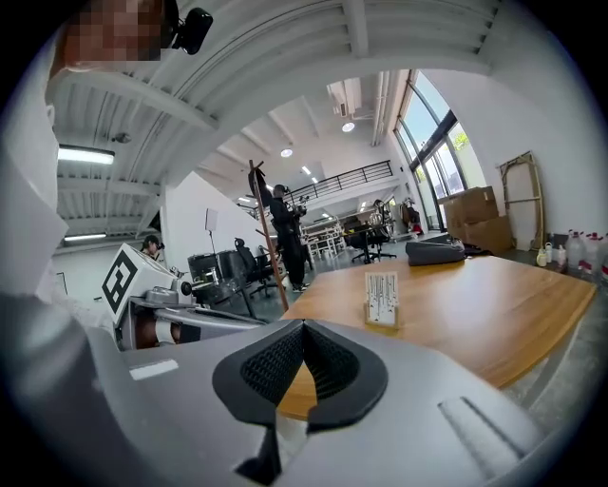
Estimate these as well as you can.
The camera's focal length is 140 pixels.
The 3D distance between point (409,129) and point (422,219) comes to 3.25 m.
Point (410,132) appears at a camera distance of 3.36 m.
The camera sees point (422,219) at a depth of 4.56 m.
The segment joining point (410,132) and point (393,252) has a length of 4.14 m.
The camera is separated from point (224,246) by 3.39 m.
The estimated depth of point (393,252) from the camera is 3.25 m.
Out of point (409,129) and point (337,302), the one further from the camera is point (409,129).
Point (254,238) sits 4.95 m from the camera.
